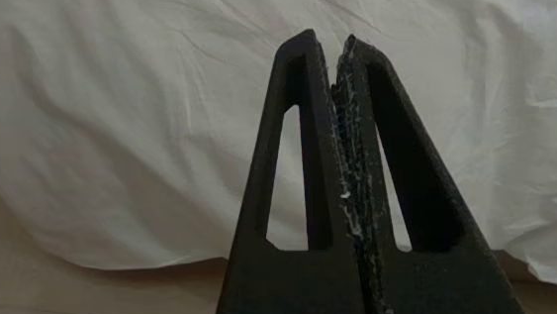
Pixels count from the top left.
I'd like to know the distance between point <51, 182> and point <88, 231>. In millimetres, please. 80 mm
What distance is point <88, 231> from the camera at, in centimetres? 80.0 cm from the camera.
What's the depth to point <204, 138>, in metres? Somewhere near 0.640 m.
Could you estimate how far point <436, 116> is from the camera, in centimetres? Roughly 58.7 cm from the viewpoint.
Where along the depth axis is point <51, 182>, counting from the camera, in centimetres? Somewhere near 76.0 cm.
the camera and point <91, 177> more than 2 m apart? No
